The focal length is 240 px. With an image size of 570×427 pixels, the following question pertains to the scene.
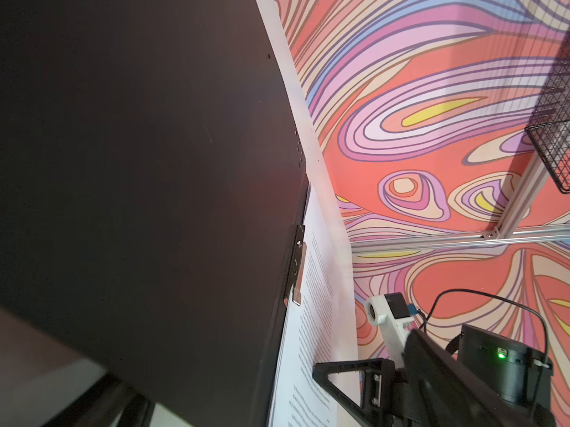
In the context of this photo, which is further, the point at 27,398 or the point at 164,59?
the point at 164,59

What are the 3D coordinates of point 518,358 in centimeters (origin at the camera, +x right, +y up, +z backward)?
(24.7, -14.3, -25.6)

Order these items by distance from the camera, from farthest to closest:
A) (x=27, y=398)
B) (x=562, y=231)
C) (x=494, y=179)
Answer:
(x=562, y=231), (x=494, y=179), (x=27, y=398)

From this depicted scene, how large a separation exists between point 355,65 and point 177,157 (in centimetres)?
43.4

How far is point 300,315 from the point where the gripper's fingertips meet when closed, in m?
0.177

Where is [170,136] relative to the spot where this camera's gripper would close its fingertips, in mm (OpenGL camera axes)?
(-46, 80, -4)

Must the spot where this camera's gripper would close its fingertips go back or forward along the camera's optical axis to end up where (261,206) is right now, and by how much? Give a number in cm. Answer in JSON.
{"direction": "forward", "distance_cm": 8.6}

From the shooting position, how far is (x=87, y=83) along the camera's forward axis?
71 mm

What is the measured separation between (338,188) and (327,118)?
21.2 cm

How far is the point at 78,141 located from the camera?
0.067 m

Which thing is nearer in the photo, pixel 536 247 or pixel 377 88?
pixel 377 88

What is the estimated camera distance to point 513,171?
0.579 metres

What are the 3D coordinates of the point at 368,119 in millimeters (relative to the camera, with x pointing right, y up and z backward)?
(177, 187, -507)

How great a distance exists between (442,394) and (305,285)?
0.224 m

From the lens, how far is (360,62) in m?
0.423

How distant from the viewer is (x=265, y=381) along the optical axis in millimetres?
170

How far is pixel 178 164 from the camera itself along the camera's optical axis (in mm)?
101

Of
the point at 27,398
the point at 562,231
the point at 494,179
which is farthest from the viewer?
the point at 562,231

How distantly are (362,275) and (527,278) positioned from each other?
0.442m

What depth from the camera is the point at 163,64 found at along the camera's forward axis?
0.328 ft

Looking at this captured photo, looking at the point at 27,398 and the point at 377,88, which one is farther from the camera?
the point at 377,88

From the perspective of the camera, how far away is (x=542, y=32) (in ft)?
1.216

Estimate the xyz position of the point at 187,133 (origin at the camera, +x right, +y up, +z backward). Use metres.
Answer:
(-0.045, 0.035, -0.109)

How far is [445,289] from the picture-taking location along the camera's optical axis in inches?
28.67

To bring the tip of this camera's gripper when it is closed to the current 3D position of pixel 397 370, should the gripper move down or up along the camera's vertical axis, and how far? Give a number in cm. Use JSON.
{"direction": "down", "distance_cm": 12.2}

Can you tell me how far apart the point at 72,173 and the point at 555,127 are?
65.9 cm

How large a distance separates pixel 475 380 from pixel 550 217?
0.920m
